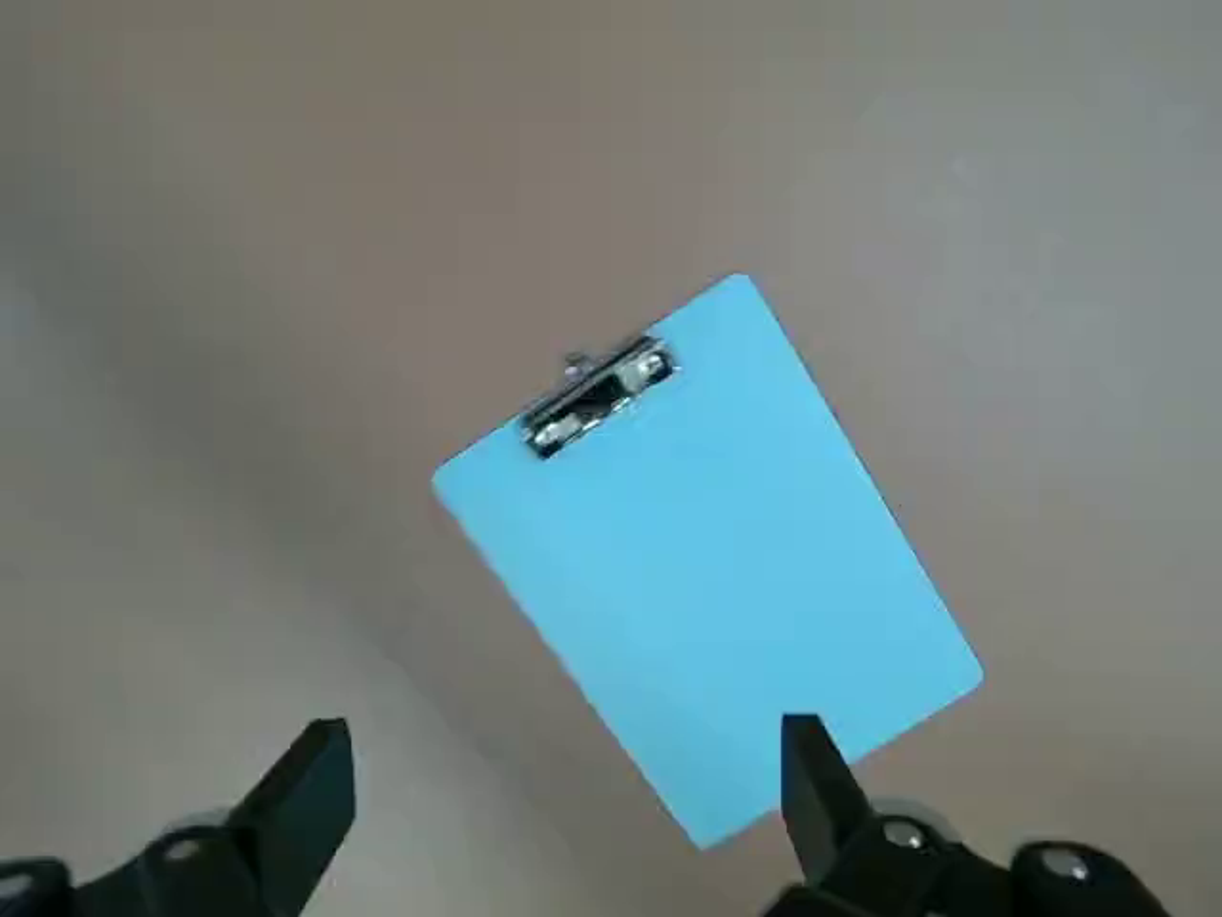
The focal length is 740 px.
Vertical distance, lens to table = 17.1 inches
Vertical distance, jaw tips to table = 11.5 inches
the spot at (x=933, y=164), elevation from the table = 0.0 inches
